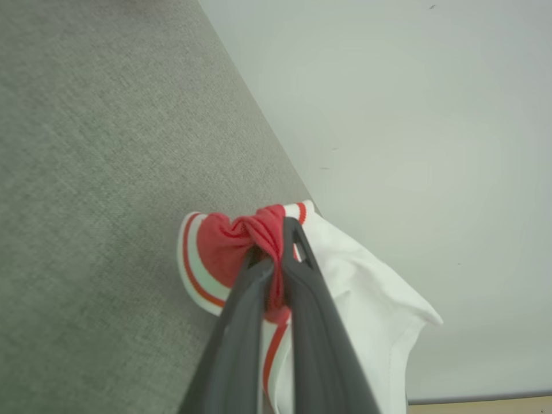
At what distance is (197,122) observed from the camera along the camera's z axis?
0.635 feet

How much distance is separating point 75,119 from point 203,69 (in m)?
0.15

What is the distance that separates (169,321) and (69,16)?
0.485 feet

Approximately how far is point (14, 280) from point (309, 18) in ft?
1.45

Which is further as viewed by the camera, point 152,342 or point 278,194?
point 278,194

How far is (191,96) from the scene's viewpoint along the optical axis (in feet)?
0.65

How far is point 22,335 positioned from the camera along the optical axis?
8.1 cm

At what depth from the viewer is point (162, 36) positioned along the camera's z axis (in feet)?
0.61

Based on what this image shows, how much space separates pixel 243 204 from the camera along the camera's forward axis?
0.22 m

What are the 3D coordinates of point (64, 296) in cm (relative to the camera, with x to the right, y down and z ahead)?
(-7.2, 3.1, 9.4)

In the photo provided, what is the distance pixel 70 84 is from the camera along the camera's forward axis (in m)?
0.11

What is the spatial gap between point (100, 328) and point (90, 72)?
0.11 m

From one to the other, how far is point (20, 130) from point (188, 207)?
83 mm

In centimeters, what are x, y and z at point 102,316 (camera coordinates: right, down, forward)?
(-6.5, 4.1, 10.4)

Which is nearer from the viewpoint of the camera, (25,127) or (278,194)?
(25,127)

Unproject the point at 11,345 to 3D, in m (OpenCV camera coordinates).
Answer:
(-0.078, 0.041, 0.079)

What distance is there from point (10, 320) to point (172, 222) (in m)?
0.07

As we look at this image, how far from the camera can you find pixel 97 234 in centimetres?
10.9

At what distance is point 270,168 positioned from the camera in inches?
12.32

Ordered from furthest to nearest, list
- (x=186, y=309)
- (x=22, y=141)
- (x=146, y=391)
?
(x=186, y=309) > (x=146, y=391) > (x=22, y=141)

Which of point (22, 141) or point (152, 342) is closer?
point (22, 141)

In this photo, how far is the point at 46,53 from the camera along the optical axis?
4.15 inches

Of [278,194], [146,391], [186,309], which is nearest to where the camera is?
[146,391]
